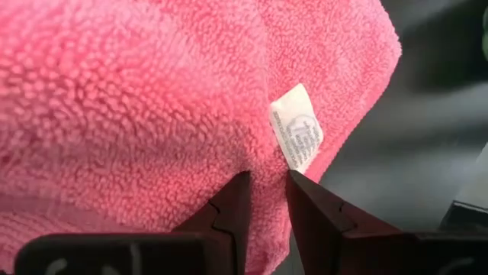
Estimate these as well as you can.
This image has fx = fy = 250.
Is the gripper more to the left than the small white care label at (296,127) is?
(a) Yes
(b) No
(a)
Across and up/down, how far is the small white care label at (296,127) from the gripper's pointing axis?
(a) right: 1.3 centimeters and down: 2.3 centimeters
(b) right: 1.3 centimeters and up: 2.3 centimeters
(b)
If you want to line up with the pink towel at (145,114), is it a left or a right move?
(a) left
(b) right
(a)
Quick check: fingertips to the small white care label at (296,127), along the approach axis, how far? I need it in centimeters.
1.0 centimeters
